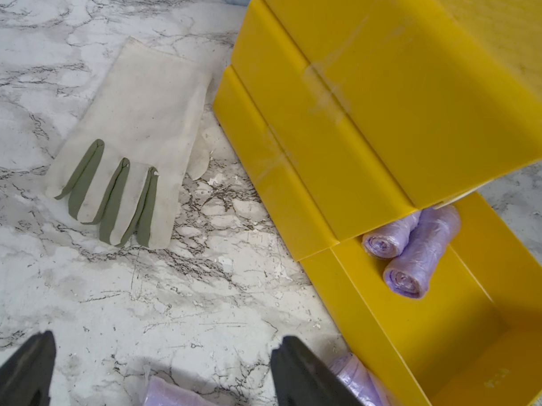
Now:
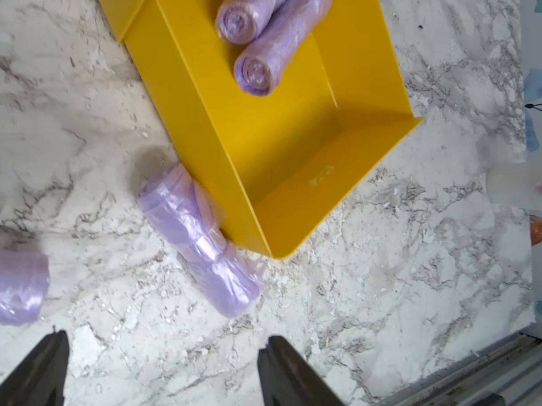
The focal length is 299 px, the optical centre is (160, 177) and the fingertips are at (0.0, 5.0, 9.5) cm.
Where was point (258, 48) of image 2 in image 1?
[403, 264]
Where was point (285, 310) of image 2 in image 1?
out of view
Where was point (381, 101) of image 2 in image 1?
out of view
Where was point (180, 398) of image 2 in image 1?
out of view
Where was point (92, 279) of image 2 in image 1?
out of view
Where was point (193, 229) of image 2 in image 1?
out of view
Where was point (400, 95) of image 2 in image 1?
out of view
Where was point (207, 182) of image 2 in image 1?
[380, 372]
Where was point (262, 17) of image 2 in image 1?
[401, 243]
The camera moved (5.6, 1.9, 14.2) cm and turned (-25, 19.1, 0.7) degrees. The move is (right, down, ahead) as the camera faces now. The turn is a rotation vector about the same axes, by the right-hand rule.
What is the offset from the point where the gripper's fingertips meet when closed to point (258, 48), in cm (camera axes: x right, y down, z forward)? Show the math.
Match in image 1: (403, 264)
Lens distortion: small, but non-square pixels can throw off triangulation
Estimated depth ≈ 21.0 cm
Right of the camera ≈ 6.9 cm
Down from the camera ≈ -8.6 cm
Offset = (right, down, depth) - fingertips = (6.9, -8.6, 21.0) - (0.0, 5.0, 9.5) = (6.9, -13.6, 11.5) cm
If I closed now, would that point be between the fingertips? no
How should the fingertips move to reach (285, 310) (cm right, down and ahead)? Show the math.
Match in image 1: out of view, so can't triangulate
Estimated depth ≈ 26.0 cm
Right of the camera ≈ 10.8 cm
Down from the camera ≈ 10.8 cm
Offset = (right, down, depth) - fingertips = (10.8, 10.8, 26.0) - (0.0, 5.0, 9.5) = (10.8, 5.8, 16.5) cm
If I closed now, would that point be between the fingertips? no
